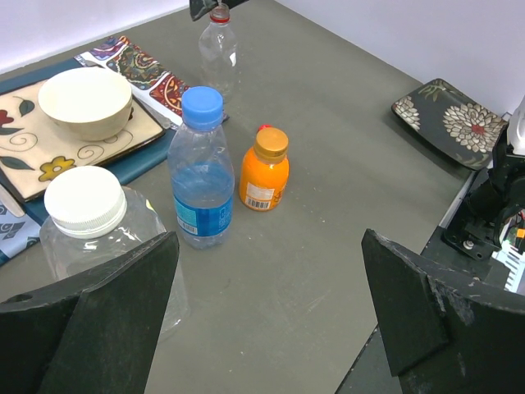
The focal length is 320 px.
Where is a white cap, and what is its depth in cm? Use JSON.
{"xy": [84, 200], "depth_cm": 17.5}
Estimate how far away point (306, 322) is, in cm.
38.2
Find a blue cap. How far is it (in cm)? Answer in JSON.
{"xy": [201, 104], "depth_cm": 24.4}
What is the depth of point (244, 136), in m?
0.537
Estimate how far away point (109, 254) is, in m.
0.195
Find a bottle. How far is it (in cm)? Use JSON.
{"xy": [199, 163], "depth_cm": 28.0}
